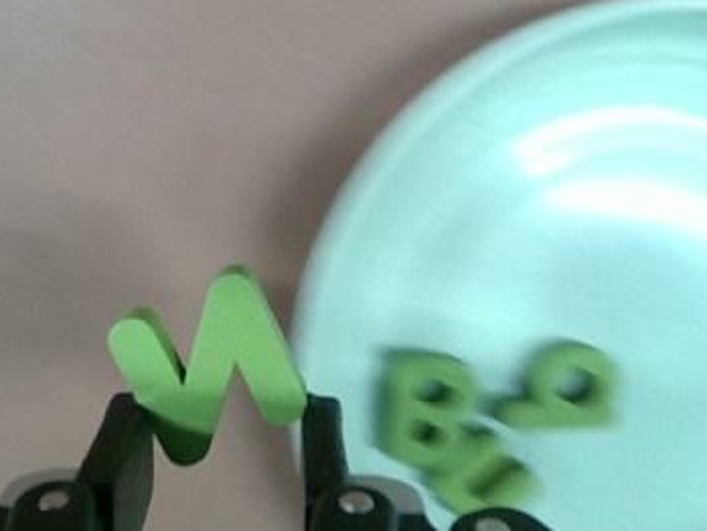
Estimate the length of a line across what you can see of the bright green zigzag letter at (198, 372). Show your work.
Real size ≈ 3.1 cm
Opposite edges: (137, 400), (283, 334)
Size in pixels = √((283 - 137)² + (400 - 334)²) = 160 px
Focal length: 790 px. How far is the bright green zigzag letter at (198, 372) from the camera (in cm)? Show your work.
Depth = focal length · real size / size in pixels = 790 · 3.1 / 160 = 15.3 cm
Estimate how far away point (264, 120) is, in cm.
22.0
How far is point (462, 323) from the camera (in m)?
0.224
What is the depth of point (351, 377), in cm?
21.6
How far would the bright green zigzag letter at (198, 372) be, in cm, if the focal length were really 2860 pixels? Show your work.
Depth = focal length · real size / size in pixels = 2860 · 3.1 / 160 = 55.4 cm
